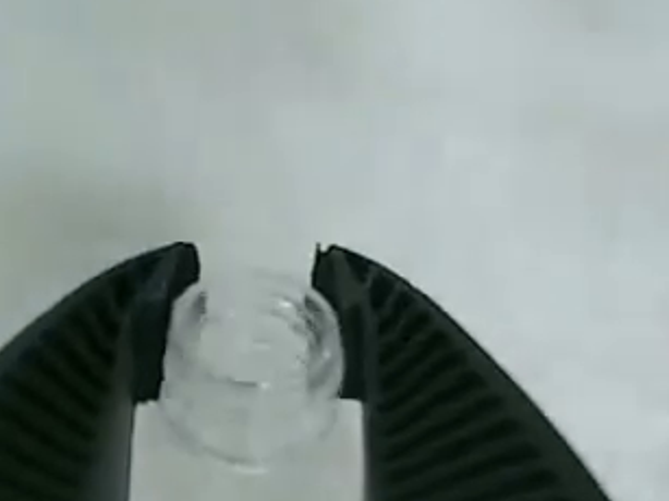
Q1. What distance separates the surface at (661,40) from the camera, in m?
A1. Roughly 0.143 meters.

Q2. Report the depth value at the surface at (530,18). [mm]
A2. Roughly 142 millimeters.

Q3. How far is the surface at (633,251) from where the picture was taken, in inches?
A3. Close to 6.2 inches.

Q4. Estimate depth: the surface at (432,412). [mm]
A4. It's roughly 104 millimeters from the lens.

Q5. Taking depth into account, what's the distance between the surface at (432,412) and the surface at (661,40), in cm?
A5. Approximately 7.2 centimeters.

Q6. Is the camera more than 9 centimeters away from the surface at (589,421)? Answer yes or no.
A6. yes

